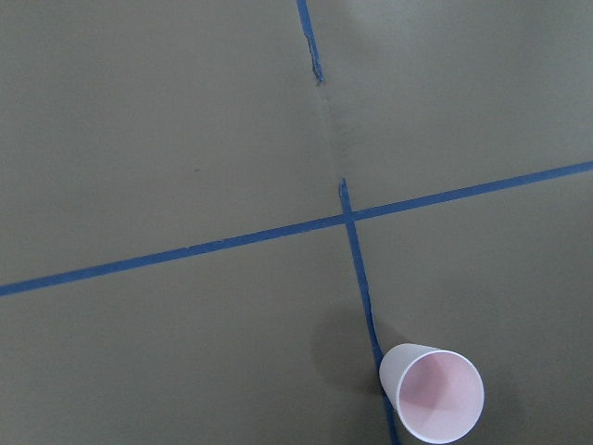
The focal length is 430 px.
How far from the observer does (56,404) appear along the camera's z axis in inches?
12.76

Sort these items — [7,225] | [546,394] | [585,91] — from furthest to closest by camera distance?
[585,91] → [546,394] → [7,225]

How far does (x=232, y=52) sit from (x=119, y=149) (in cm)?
12.1

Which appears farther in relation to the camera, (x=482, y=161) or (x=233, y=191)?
(x=482, y=161)

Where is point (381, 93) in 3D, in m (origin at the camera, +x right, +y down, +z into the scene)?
(0.072, -0.112, 0.366)

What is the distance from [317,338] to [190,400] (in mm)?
109

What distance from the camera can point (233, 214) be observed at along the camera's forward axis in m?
0.35

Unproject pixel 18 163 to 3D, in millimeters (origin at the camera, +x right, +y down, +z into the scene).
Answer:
(-217, -48, 334)

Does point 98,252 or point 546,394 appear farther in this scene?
point 546,394

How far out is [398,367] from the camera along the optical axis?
29.5 cm

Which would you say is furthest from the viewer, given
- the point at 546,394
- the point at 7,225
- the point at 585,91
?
the point at 585,91

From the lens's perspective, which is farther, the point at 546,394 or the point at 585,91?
the point at 585,91

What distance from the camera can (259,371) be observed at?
340 millimetres

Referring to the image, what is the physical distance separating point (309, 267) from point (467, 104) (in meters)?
0.20

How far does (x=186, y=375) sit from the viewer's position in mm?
335

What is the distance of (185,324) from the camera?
33.7 centimetres

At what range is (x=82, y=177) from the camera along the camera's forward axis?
1.108 feet

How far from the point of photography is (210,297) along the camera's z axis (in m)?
0.34

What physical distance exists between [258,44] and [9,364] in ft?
1.04

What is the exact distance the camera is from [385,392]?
33.0 cm

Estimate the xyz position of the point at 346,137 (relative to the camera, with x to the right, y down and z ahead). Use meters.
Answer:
(0.041, -0.073, 0.361)

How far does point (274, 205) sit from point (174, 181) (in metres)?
0.08

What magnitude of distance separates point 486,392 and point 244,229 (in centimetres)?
24.1
